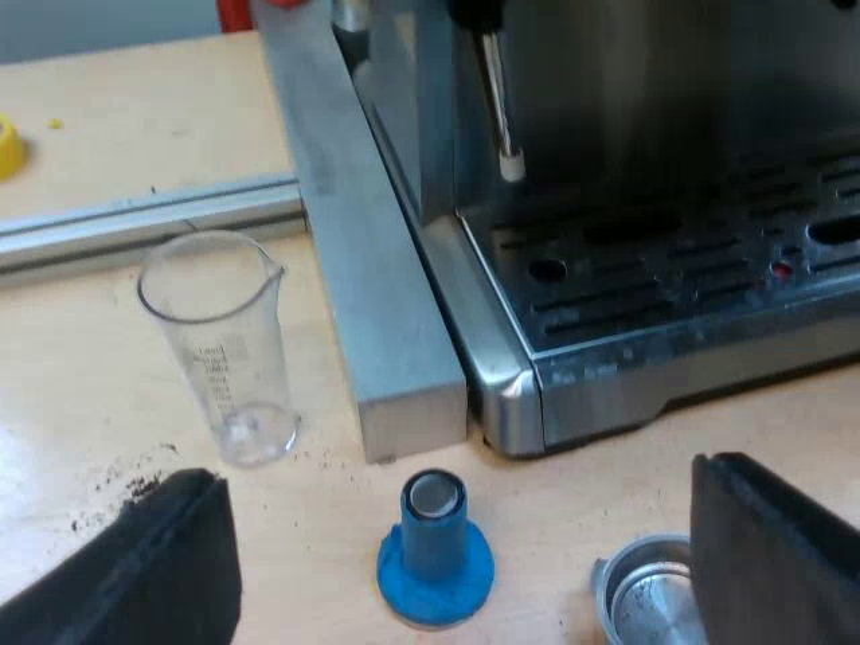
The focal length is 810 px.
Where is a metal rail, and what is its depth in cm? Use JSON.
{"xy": [356, 229], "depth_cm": 44.0}
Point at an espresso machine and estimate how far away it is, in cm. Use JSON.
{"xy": [645, 269], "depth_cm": 40.8}
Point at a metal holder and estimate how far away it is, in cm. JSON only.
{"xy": [651, 594], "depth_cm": 32.6}
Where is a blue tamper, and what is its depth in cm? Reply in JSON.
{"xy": [434, 554], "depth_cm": 32.2}
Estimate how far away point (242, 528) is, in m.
0.374
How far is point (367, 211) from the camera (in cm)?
44.9
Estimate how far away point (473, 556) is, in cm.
34.3
